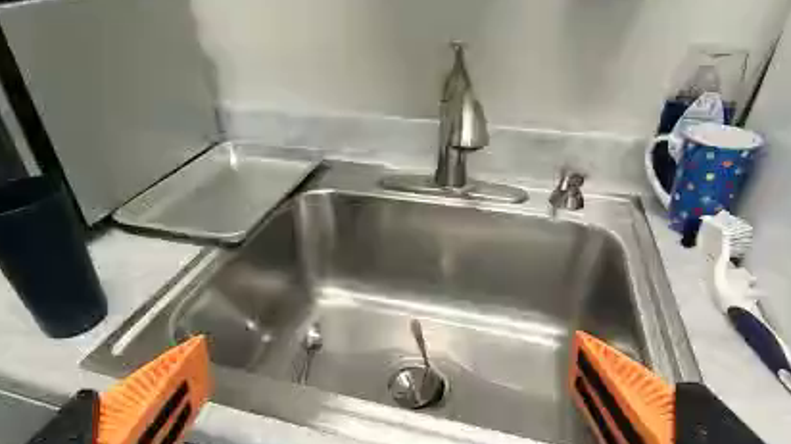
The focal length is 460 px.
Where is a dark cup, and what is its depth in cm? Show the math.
Location: (43, 252)
Edge pixels: (4, 184), (91, 329)
Apparent span = √((91 − 4)² + (329 − 184)²) = 169 px
True span ≈ 18.1 cm
Depth = focal length × true span / apparent span = 460 × 18.1 / 169 = 49.3 cm
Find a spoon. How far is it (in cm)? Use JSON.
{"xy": [421, 345], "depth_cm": 78.4}
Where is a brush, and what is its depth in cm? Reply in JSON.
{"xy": [755, 321], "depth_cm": 48.4}
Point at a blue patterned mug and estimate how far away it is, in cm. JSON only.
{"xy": [713, 173], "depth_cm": 60.0}
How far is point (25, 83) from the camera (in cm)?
54.3
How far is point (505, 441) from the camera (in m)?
0.406
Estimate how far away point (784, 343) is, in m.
0.486
